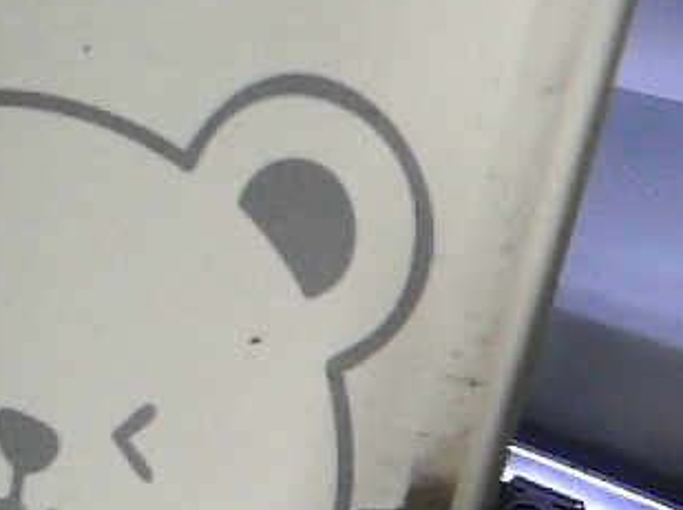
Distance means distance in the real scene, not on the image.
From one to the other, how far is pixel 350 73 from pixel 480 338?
34mm

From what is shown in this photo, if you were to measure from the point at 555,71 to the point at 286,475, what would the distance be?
0.189 feet

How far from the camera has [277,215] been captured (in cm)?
13.3

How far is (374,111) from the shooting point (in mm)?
127

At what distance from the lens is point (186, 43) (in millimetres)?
138

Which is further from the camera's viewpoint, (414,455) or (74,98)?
(74,98)

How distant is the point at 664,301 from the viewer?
39.48 inches

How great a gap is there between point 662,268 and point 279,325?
91.0cm

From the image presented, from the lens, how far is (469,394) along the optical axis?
12.3 centimetres

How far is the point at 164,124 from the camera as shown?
0.140 meters

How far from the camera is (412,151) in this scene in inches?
4.91

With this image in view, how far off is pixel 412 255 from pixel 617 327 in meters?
0.977

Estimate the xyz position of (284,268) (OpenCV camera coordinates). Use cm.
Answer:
(-0.7, 0.2, 13.3)

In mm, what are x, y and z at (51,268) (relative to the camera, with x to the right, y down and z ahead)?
(-38, 2, 149)

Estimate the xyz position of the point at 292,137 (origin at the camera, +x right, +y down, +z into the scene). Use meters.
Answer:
(-0.006, -0.014, 0.132)

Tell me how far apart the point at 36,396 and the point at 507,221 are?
70 millimetres

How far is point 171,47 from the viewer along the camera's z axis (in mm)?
139

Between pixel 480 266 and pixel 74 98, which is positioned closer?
pixel 480 266

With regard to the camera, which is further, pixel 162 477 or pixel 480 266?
pixel 162 477

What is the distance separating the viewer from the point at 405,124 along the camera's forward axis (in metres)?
0.125
